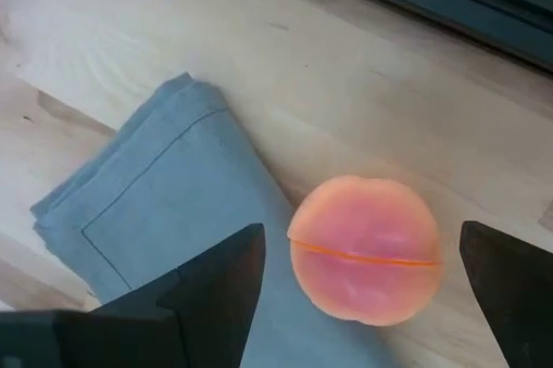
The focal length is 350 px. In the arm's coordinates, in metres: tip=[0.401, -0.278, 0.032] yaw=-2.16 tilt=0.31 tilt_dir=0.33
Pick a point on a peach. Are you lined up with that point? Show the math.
Peach: pixel (364, 263)
Where the gripper would land: (366, 229)
Error right in the picture: about 0.000 m
Error up in the picture: about -0.011 m
Picture right, in the arm's axes = (cos(yaw), sin(yaw)) = (cos(-2.16), sin(-2.16)) = (-0.556, -0.831)
Picture up, in the arm's axes = (-sin(yaw), cos(yaw)) = (0.831, -0.556)
Move = error right * picture right + error up * picture up = 0.000 * (-0.556, -0.831) + (-0.011) * (0.831, -0.556) = (-0.009, 0.006) m
New position = tip + move = (0.401, -0.278) + (-0.009, 0.006) = (0.392, -0.272) m
Distance to move = sqrt((-0.009)^2 + 0.006^2) = 0.011 m
Lined up (within 0.02 m)? 0.011 < 0.02, so yes
